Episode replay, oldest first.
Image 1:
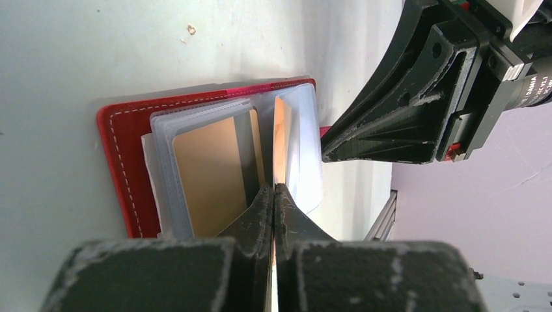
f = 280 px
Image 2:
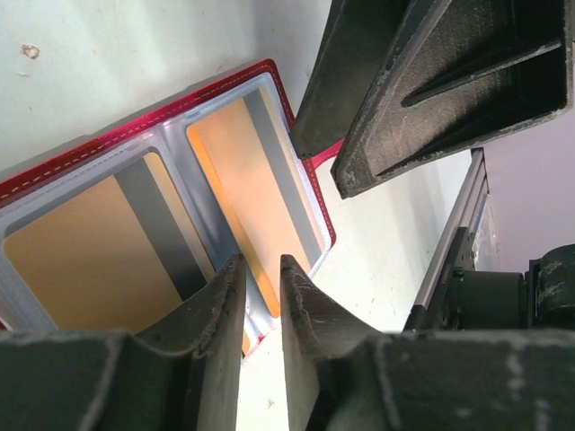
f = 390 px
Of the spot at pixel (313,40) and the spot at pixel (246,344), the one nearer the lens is the spot at pixel (246,344).
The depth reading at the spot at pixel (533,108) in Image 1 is 50 centimetres.
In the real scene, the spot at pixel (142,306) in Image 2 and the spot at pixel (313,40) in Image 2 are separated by 18 centimetres, point to point.
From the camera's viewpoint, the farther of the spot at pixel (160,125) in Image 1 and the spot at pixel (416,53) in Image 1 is the spot at pixel (416,53) in Image 1.
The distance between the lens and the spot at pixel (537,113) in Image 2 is 14 centimetres.
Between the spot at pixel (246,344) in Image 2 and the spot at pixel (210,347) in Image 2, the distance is 9 centimetres.
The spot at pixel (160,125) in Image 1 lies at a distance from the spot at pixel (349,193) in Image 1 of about 27 centimetres.
